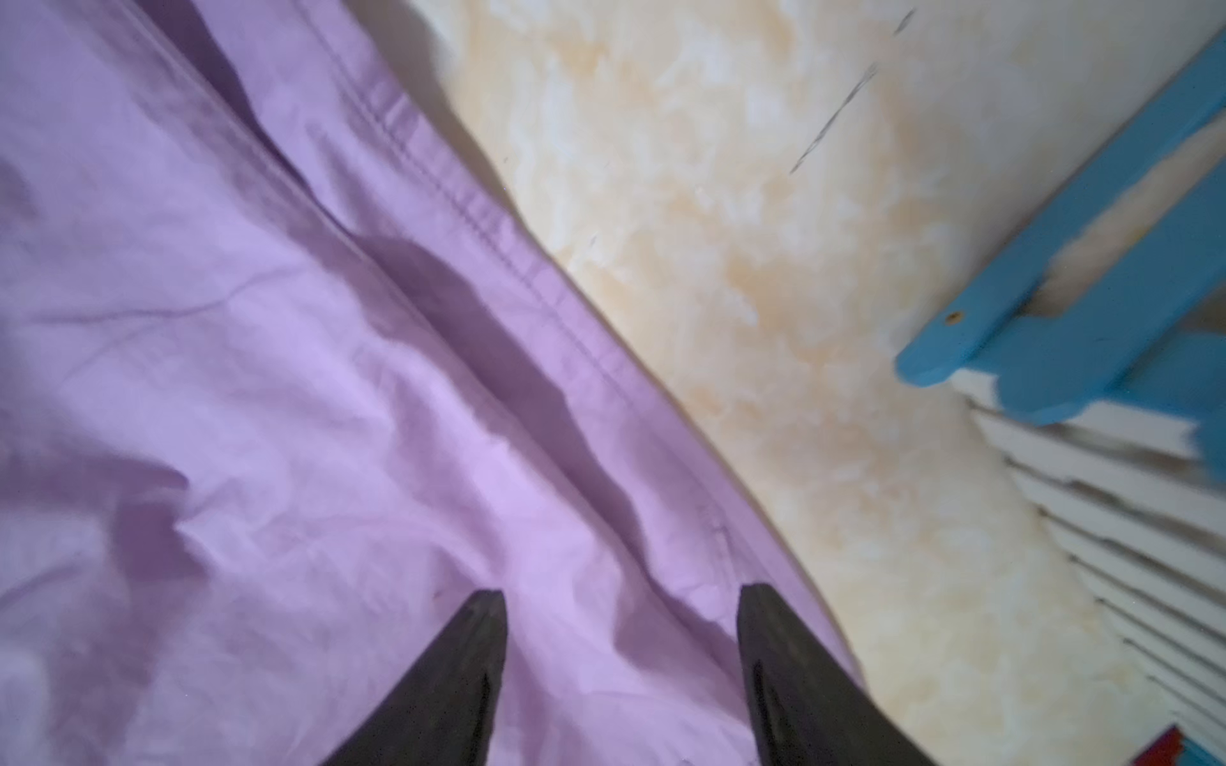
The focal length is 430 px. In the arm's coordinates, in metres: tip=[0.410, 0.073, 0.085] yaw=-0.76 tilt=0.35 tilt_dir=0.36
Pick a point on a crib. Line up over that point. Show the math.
Crib: at (1092, 389)
Going straight down, the gripper lands at: (590, 505)
Offset right in the image ≈ 0.122 m
Offset up in the image ≈ 0.047 m
Image right, in the arm's axes = (cos(yaw), sin(yaw)) = (cos(-0.76), sin(-0.76)) = (0.725, -0.689)
Image up, in the arm's axes = (-sin(yaw), cos(yaw)) = (0.689, 0.725)
Move = offset right * image right + offset up * image up = 0.122 * (0.725, -0.689) + 0.047 * (0.689, 0.725) = (0.121, -0.050) m
Goal = tip + move = (0.410, 0.073) + (0.121, -0.050) = (0.531, 0.023) m
Length of the move = sqrt(0.121^2 + (-0.050)^2) = 0.131 m
Already lined up (within 0.02 m)? 0.131 >= 0.02, so no
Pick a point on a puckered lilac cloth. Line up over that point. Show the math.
Puckered lilac cloth: at (329, 419)
Going straight down, the gripper lands at: (590, 505)
Offset right in the image ≈ -0.083 m
Offset up in the image ≈ 0.032 m
Image right, in the arm's axes = (cos(yaw), sin(yaw)) = (cos(-0.76), sin(-0.76)) = (0.725, -0.689)
Image up, in the arm's axes = (-sin(yaw), cos(yaw)) = (0.689, 0.725)
Move = offset right * image right + offset up * image up = -0.083 * (0.725, -0.689) + 0.032 * (0.689, 0.725) = (-0.038, 0.080) m
Goal = tip + move = (0.410, 0.073) + (-0.038, 0.080) = (0.372, 0.153) m
Length of the move = sqrt((-0.038)^2 + 0.080^2) = 0.089 m
Already lined up (within 0.02 m)? 0.089 >= 0.02, so no
